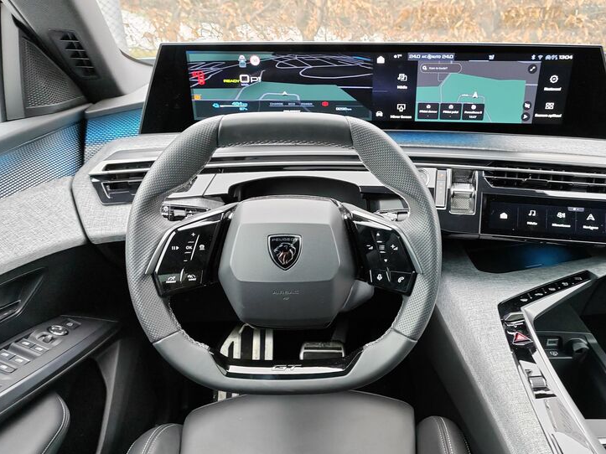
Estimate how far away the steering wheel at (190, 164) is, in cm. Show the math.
Endpoints: (124, 254), (442, 254)
True size ≈ 36.4 cm
Size in the image = 442 − 124 = 318 px
Focal length ≈ 560 px
Distance = focal length × true size / size in the image = 560 × 36.4 / 318 = 64.1 cm
